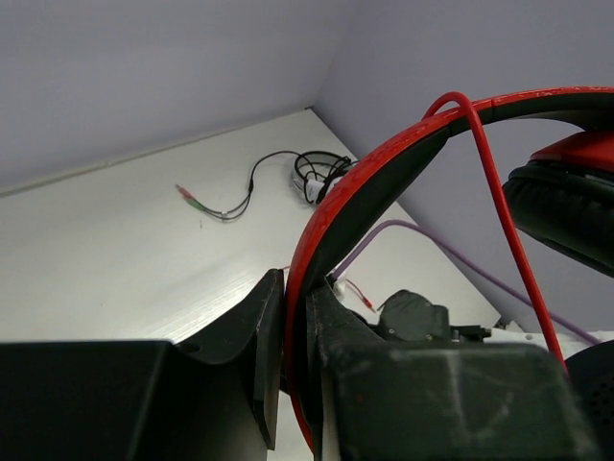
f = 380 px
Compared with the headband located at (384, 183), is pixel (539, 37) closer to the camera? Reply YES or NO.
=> NO
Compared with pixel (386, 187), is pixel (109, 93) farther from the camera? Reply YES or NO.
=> YES
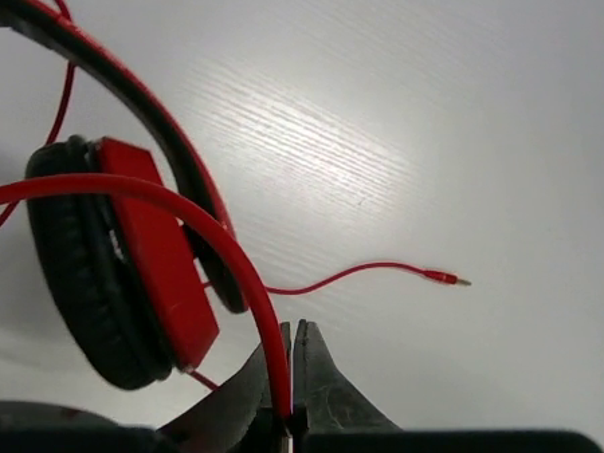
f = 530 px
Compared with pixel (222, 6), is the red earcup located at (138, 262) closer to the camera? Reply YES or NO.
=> YES
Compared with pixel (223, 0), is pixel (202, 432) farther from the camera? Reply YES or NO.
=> NO
